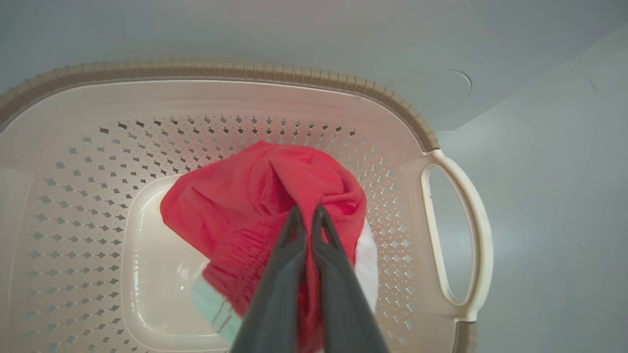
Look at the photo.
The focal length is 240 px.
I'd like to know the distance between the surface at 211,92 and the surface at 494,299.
39.4 centimetres

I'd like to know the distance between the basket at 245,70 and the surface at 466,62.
21.4 centimetres

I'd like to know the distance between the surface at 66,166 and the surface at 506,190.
51.4 centimetres

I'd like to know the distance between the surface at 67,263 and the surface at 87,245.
2.0 centimetres

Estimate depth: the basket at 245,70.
16.4 centimetres

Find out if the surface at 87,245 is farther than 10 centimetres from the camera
yes

